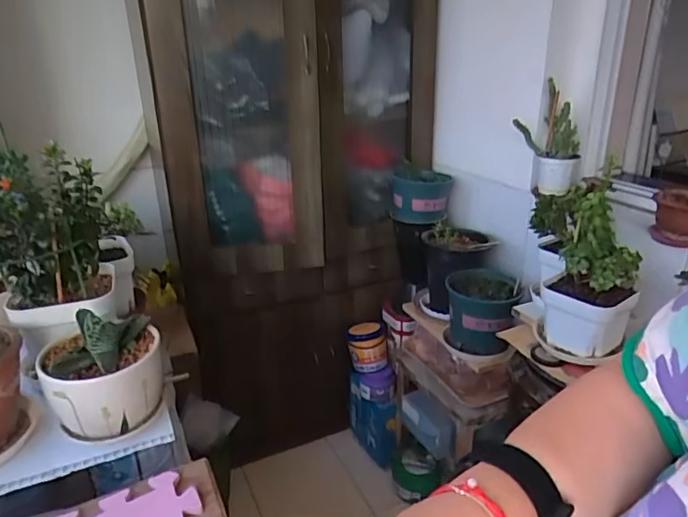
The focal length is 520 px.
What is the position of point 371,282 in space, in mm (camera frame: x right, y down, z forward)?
(94, 82, 1786)

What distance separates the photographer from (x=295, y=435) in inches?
72.19

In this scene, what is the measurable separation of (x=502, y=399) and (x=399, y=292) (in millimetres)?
627

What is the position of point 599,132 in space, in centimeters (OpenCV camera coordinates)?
(67.9, -33.6, 138.5)

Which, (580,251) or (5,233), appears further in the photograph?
(580,251)

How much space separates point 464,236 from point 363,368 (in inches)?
21.86

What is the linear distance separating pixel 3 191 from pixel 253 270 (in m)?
0.892

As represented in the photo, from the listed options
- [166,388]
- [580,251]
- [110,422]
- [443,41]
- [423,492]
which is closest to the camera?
[110,422]

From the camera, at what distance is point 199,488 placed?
631mm

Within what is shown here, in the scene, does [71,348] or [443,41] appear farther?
[443,41]

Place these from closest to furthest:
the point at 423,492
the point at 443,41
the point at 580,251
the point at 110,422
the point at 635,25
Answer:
the point at 110,422, the point at 580,251, the point at 635,25, the point at 423,492, the point at 443,41

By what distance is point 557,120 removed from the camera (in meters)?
1.338

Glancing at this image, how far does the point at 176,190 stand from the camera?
133.2 cm

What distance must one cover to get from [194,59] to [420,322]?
3.014 ft

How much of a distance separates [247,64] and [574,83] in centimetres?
84.5

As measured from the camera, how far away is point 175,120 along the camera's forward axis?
4.129 ft

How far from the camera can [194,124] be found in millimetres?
1344

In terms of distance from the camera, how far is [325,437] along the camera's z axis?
186.0 cm

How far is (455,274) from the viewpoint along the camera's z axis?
4.493 feet

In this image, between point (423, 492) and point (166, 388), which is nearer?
point (166, 388)

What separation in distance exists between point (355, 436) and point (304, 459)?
0.199 meters

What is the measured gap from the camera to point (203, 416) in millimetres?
1530

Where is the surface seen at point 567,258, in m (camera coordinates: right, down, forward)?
(0.407, -0.001, 0.945)
